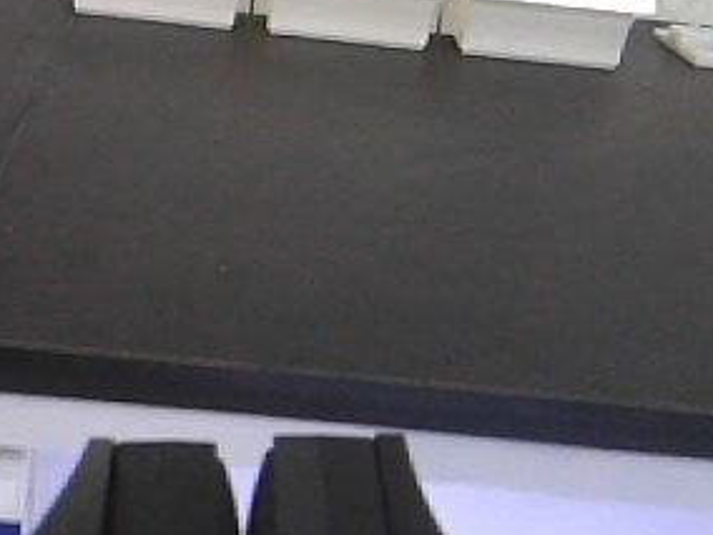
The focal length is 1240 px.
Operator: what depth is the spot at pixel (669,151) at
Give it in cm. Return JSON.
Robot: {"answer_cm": 85.7}
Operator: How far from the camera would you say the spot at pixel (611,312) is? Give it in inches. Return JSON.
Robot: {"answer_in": 24.2}
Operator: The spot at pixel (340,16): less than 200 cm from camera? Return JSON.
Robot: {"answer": true}
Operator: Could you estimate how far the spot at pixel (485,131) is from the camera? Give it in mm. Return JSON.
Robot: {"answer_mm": 842}
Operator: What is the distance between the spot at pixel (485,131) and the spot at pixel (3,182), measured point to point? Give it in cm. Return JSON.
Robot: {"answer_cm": 33.9}
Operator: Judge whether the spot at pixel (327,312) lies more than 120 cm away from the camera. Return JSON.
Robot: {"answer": false}
